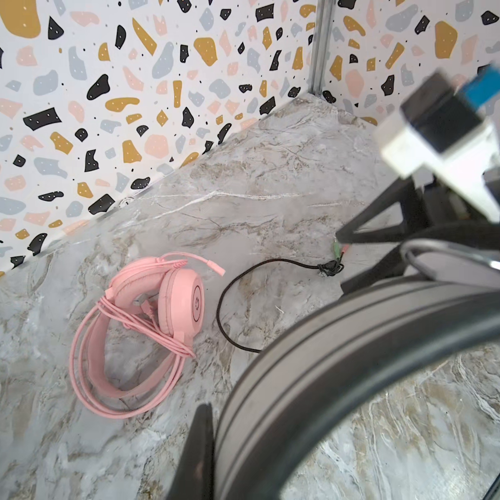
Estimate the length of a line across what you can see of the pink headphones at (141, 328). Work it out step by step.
Physical size ≈ 15.6 cm
Endpoints: (100, 299), (184, 358)
Size in pixels = √((184 − 100)² + (358 − 299)²) = 103 px
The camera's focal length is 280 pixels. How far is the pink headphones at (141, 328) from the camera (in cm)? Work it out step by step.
Distance = focal length × physical size ÷ size in pixels = 280 × 15.6 ÷ 103 = 42.4 cm
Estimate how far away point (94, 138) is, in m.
0.546
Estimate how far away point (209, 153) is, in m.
0.697
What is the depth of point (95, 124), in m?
0.532
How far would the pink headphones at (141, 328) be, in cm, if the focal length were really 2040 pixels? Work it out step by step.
Distance = focal length × physical size ÷ size in pixels = 2040 × 15.6 ÷ 103 = 309.0 cm
